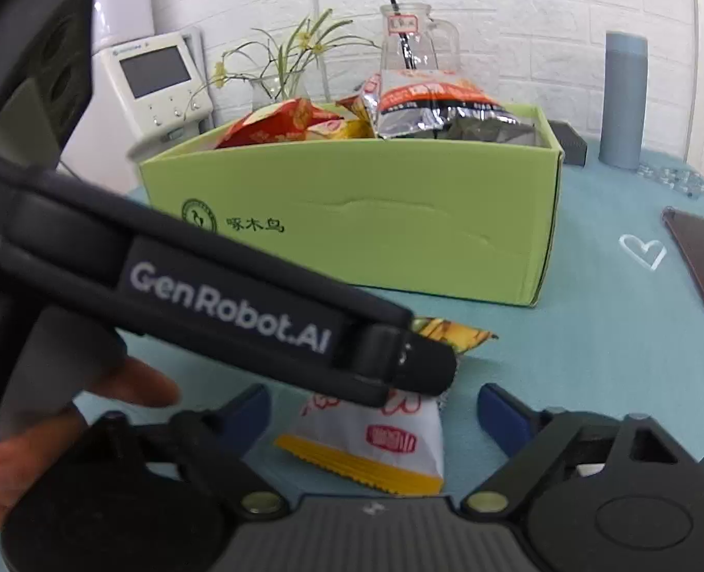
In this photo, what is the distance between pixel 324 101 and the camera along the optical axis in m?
0.68

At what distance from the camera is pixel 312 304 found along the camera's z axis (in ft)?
0.22

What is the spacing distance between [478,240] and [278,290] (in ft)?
0.48

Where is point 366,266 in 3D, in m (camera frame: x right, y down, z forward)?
(0.008, -0.012, 0.226)

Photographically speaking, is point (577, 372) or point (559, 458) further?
point (577, 372)

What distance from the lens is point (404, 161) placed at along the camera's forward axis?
0.18m

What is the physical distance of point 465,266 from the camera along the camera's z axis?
0.20 meters

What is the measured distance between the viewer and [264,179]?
21.7 centimetres

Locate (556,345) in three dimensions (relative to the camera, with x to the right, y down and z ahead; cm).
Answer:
(10.4, 3.0, 17.5)

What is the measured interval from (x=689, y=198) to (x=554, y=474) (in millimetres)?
451

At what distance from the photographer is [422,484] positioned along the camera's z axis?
4.53 inches

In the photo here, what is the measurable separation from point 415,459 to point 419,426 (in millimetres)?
12

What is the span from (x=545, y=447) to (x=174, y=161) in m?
0.26

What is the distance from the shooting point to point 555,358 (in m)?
0.17

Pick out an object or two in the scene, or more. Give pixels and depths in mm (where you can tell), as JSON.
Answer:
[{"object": "white brick wall", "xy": [545, 11], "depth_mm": 431}, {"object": "glass jug", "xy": [416, 37]}, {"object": "teal cloth", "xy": [612, 326], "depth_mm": 178}]

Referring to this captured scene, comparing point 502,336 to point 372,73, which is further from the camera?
point 372,73

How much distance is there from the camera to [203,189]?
0.24 meters
